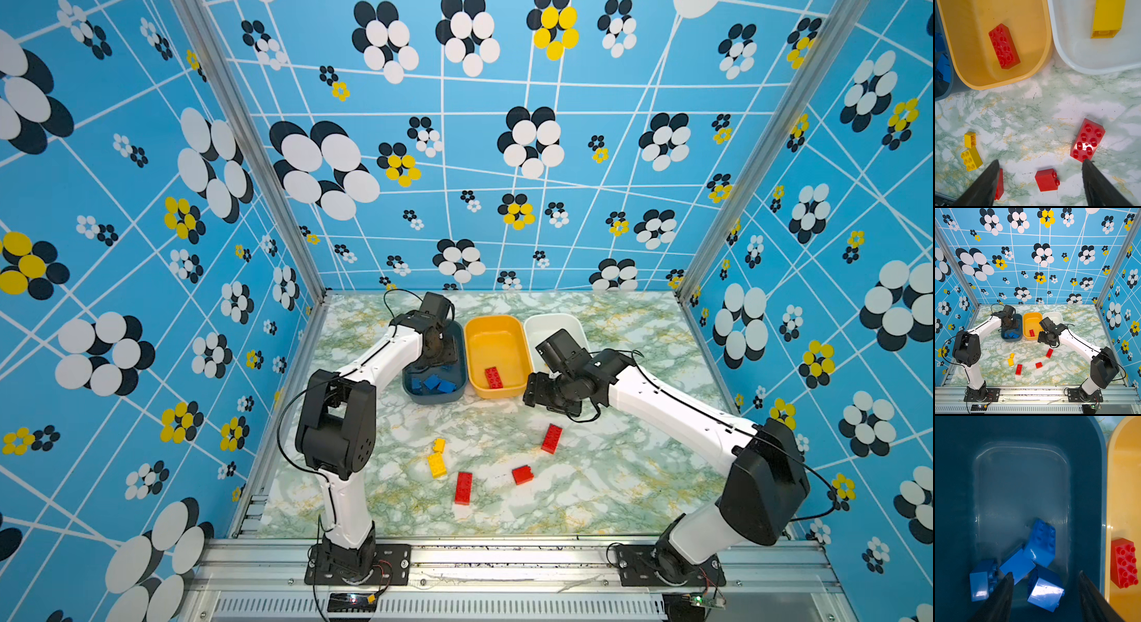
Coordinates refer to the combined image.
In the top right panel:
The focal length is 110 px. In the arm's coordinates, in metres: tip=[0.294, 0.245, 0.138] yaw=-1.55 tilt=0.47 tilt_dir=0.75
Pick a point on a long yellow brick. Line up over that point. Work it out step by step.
Long yellow brick: at (1107, 17)
Spot straight below the gripper: (1059, 121)
Offset right in the picture ≈ 0.060 m
Offset up in the picture ≈ 0.138 m
Picture right, in the arm's axes = (cos(yaw), sin(yaw)) = (cos(-1.55), sin(-1.55)) = (0.021, -1.000)
Picture up, in the arm's axes = (-sin(yaw), cos(yaw)) = (1.000, 0.021)
Move = offset right * picture right + offset up * picture up = 0.060 * (0.021, -1.000) + 0.138 * (1.000, 0.021) = (0.139, -0.057) m
New position = tip + move = (0.294, 0.245) + (0.139, -0.057) = (0.433, 0.188) m
Distance to move = sqrt(0.139^2 + (-0.057)^2) = 0.150 m
Lined up to begin with (within 0.02 m)? 0.150 >= 0.02, so no
